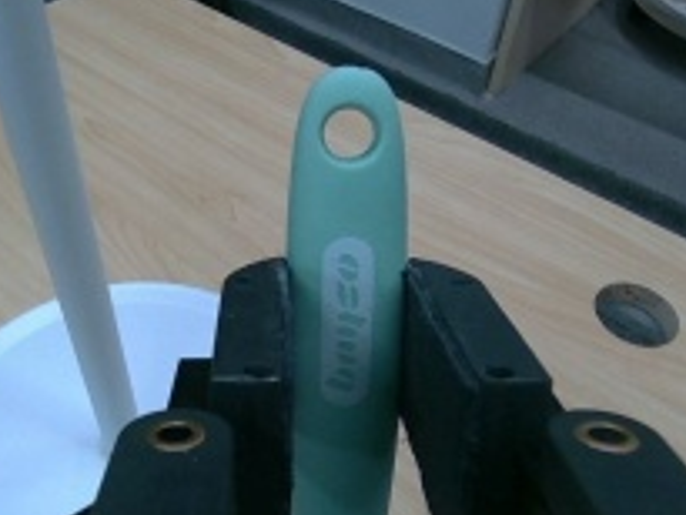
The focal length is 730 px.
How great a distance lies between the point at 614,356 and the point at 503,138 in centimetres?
122.2

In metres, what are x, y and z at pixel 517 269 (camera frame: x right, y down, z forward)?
(0.106, 0.008, 0.460)

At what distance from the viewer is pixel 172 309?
0.398 meters

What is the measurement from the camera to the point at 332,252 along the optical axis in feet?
0.333

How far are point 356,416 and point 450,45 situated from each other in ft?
5.212

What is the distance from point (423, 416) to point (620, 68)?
6.007ft

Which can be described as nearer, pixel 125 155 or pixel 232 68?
pixel 125 155

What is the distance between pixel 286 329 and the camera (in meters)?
0.088

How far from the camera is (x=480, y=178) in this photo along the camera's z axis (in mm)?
517

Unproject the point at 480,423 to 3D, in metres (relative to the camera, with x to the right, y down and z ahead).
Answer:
(0.014, 0.017, 0.076)

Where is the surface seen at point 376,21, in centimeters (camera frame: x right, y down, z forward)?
(7.2, -53.7, 168.3)

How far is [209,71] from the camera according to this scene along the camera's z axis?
0.579 metres

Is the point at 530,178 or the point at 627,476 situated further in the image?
the point at 530,178

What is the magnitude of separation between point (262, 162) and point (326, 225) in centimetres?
41.6

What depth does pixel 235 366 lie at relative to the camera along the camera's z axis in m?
0.078

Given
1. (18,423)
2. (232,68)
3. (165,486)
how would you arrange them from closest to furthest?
1. (165,486)
2. (18,423)
3. (232,68)

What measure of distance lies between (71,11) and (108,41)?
0.195 ft

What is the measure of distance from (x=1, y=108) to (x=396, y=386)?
0.146 m

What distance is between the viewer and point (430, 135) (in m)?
0.545

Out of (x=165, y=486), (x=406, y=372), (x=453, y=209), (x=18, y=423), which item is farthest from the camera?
(x=453, y=209)

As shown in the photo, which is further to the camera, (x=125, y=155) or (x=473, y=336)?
(x=125, y=155)

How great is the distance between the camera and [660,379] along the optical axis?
0.413 m

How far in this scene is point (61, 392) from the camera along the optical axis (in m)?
0.357
